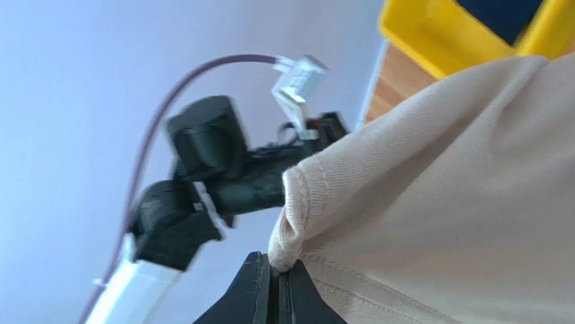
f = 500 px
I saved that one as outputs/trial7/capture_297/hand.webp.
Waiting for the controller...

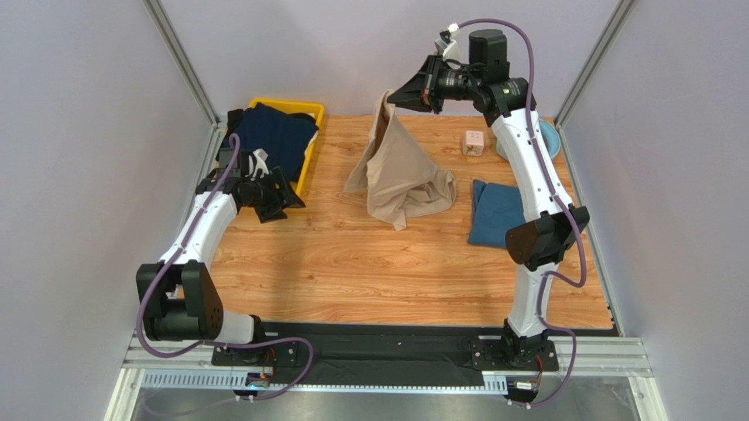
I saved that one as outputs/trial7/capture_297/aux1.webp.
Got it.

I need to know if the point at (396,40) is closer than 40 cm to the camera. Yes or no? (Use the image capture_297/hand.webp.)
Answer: no
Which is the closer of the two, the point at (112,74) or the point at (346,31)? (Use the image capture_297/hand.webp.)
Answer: the point at (112,74)
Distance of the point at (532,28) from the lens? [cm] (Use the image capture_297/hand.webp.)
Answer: approx. 46.2 cm
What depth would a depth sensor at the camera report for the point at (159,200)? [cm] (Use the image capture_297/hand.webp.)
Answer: approx. 47.9 cm
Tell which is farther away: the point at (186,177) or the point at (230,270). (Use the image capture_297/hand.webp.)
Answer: the point at (230,270)
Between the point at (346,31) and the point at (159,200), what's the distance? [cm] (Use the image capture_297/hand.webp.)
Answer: approx. 47.1 cm
